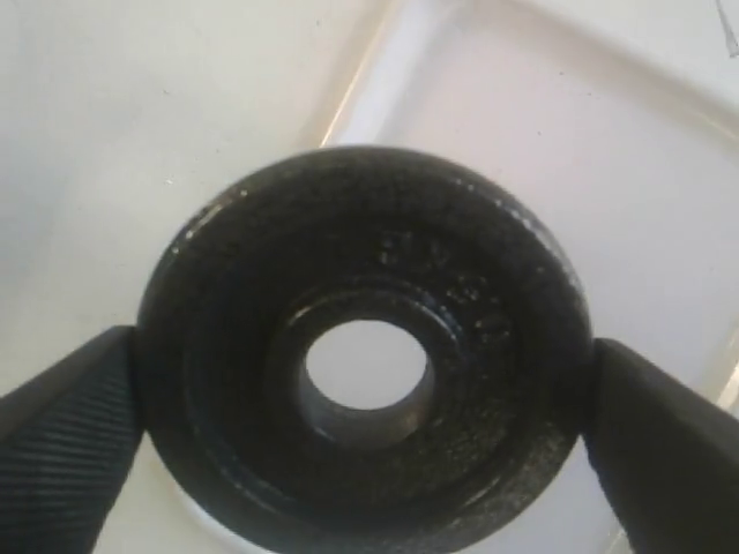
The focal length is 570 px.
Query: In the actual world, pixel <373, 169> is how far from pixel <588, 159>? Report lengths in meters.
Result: 0.181
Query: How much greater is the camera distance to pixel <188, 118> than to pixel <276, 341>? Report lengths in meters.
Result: 0.163
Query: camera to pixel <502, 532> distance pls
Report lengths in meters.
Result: 0.064
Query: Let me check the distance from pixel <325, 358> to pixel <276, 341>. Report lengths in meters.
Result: 0.163
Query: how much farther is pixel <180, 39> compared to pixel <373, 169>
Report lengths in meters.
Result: 0.167
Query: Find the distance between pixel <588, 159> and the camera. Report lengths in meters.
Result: 0.244
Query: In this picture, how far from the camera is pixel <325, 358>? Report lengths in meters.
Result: 0.256
